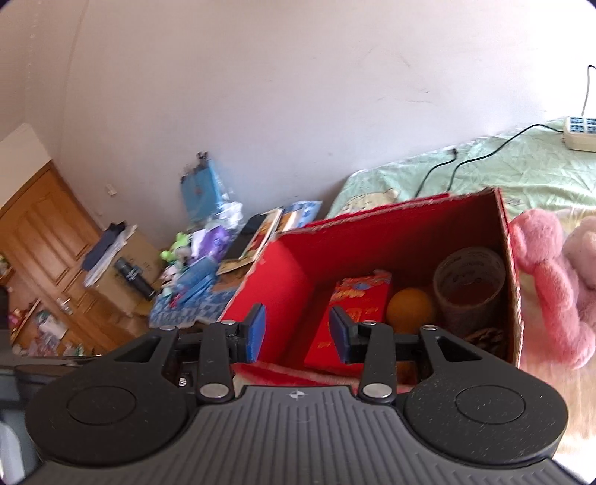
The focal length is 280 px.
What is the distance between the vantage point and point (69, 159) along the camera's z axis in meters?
1.495

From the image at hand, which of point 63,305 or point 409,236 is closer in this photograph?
point 409,236

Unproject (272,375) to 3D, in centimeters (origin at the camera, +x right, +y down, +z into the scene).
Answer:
(-2.1, 10.7, 20.4)

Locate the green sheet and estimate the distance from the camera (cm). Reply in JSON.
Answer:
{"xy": [522, 167], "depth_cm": 37.1}

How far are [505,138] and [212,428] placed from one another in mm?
676

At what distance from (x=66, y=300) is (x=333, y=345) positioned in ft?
8.427

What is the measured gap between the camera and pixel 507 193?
359 millimetres

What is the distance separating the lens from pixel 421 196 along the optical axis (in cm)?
49.2

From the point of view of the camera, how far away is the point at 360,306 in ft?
1.044

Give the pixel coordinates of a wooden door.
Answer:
(41, 232)

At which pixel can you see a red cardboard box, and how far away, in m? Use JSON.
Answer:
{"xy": [283, 279], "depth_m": 0.393}

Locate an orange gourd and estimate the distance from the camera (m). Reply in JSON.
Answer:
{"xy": [409, 306], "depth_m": 0.271}

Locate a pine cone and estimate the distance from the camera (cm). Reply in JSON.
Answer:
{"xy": [488, 338], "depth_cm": 19.2}

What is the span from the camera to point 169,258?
1069 millimetres

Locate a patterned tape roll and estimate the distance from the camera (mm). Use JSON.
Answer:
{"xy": [468, 279], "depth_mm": 289}

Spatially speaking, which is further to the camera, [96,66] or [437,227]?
[96,66]

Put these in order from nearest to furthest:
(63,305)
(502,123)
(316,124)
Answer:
(502,123), (316,124), (63,305)

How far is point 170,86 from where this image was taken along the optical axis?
76.4cm

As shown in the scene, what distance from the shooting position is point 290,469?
0.036 m

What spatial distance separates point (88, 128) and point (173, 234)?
82.4 centimetres

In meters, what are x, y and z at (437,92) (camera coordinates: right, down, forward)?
(0.306, -0.331, 0.497)

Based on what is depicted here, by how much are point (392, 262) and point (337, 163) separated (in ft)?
1.571

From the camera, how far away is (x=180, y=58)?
669 mm
